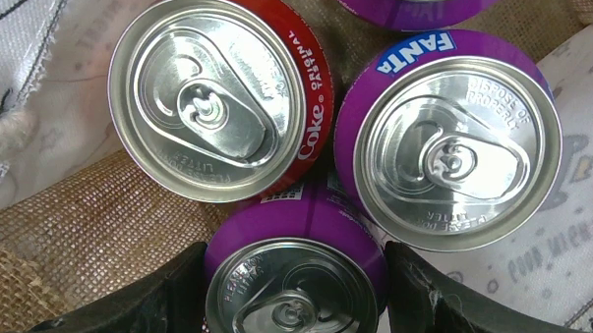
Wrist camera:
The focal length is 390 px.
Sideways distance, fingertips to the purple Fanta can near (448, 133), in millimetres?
41 millimetres to the right.
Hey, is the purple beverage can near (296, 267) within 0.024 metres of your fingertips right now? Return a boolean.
false
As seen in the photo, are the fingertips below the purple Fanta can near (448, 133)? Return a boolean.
True.
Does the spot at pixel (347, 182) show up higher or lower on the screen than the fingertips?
Higher.
